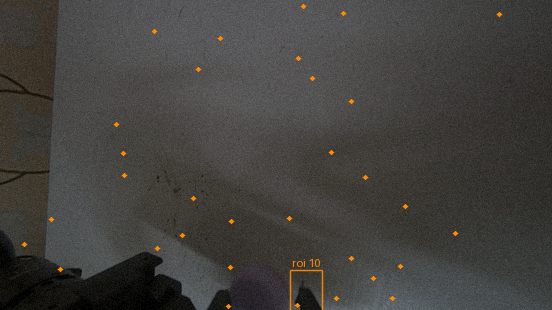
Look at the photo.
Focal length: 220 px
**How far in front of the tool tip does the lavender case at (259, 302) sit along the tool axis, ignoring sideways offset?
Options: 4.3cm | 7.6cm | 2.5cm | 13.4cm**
4.3cm

